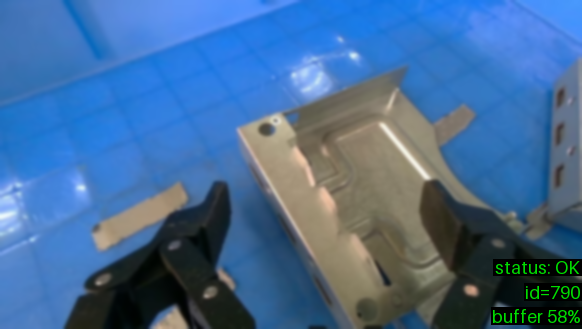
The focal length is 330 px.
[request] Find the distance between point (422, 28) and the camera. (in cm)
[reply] 36.0 centimetres
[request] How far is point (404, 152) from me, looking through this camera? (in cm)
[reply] 25.7 centimetres
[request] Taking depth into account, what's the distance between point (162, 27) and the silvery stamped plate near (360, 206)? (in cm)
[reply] 25.1 centimetres
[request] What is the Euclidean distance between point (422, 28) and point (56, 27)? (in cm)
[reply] 34.6 centimetres
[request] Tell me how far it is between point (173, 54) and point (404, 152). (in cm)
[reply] 24.1 centimetres
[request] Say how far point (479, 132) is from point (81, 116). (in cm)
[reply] 34.8 centimetres
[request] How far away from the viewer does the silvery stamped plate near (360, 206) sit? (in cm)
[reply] 23.2 centimetres
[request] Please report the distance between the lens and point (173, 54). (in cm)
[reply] 33.4 centimetres
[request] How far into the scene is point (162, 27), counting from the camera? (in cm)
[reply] 32.2 centimetres
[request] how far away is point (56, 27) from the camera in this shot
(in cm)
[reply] 27.6 centimetres
